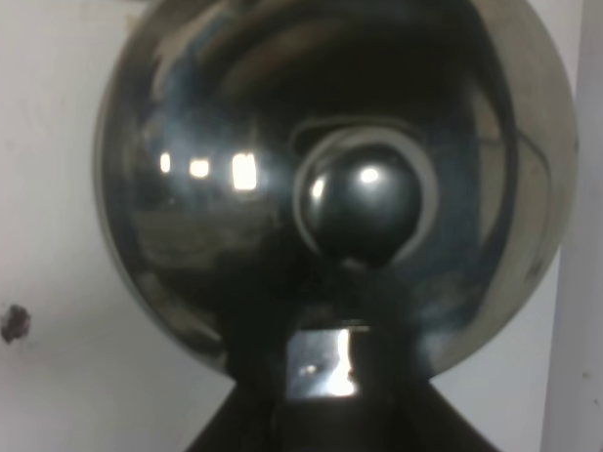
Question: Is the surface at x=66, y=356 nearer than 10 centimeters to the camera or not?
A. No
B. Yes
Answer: A

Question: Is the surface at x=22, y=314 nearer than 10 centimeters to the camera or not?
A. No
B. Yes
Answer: A

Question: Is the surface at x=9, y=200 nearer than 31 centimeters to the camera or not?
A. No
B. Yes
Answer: B

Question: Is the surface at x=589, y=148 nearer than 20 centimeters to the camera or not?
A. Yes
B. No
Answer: B

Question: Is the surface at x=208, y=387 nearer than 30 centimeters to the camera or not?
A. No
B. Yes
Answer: B

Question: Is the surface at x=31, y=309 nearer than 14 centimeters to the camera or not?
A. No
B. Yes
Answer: A

